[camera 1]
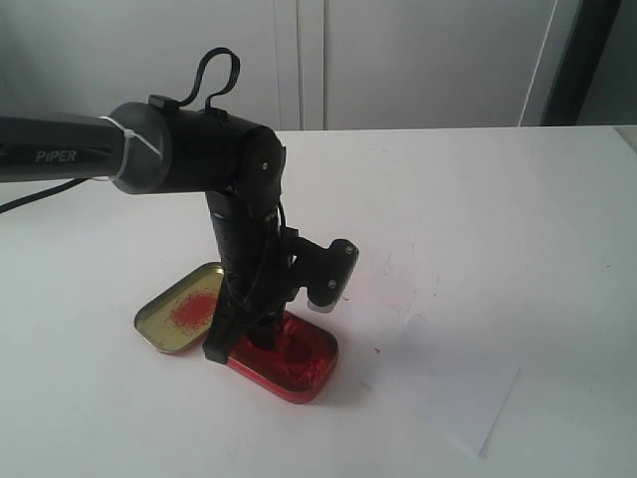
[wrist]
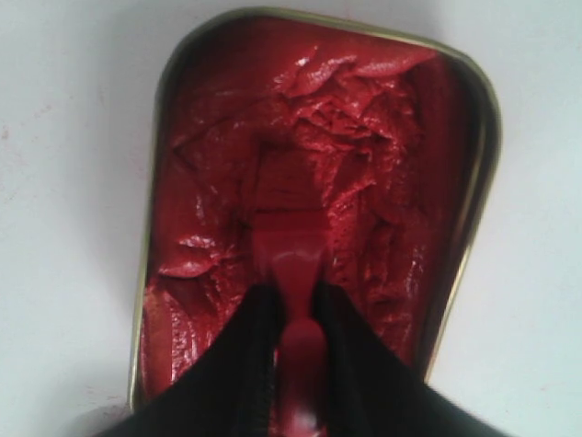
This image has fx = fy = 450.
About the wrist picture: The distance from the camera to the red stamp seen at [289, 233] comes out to 11.4 centimeters.
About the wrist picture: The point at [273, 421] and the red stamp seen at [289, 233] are 4.3 centimeters apart.
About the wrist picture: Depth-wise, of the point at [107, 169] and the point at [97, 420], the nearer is the point at [107, 169].
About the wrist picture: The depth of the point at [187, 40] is 11.1 centimeters.
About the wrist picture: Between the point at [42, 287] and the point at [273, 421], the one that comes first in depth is the point at [273, 421].
